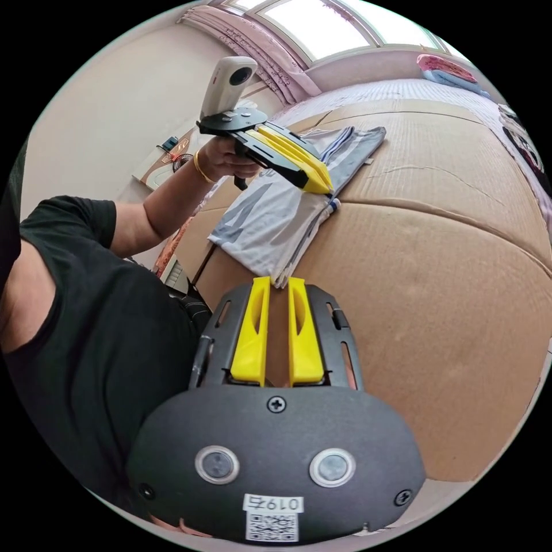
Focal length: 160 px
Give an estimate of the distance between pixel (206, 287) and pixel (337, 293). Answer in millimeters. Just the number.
479

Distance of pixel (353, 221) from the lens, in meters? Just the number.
0.292

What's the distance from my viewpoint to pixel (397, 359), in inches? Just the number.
6.4

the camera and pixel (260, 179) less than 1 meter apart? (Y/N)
Y

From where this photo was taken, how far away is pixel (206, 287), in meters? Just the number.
0.570

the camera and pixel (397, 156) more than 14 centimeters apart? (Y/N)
Y

